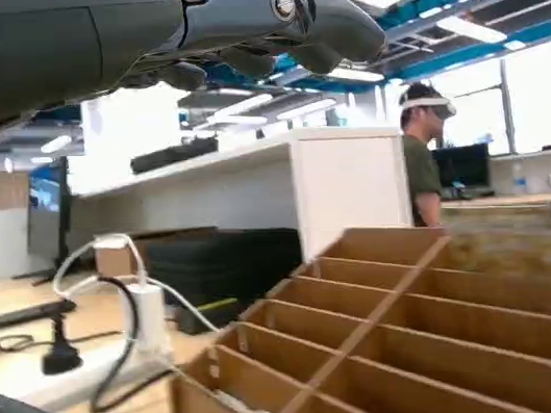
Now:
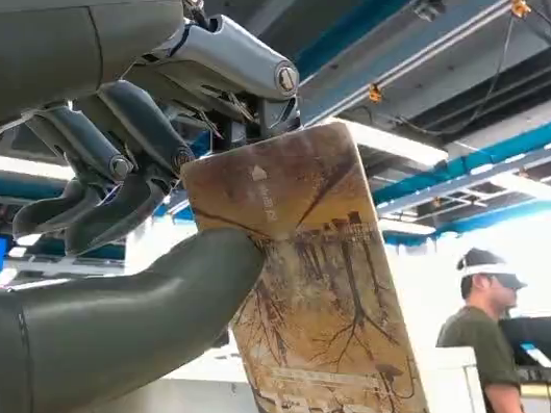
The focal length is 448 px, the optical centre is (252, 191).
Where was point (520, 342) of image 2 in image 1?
[448, 168]
